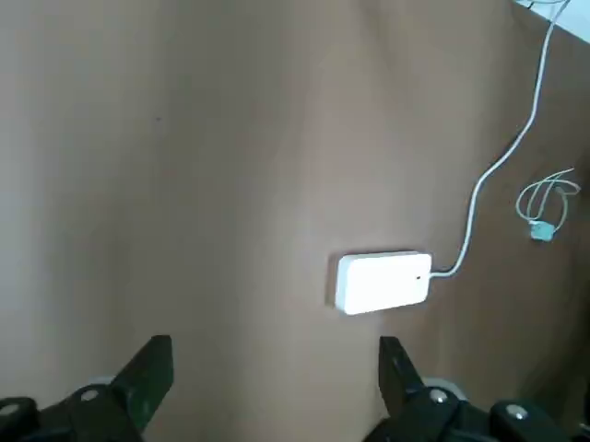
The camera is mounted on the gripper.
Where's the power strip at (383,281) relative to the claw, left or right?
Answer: Right
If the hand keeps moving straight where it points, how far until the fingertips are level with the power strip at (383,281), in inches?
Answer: 15.9 inches
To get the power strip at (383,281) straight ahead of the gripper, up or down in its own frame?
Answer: Down
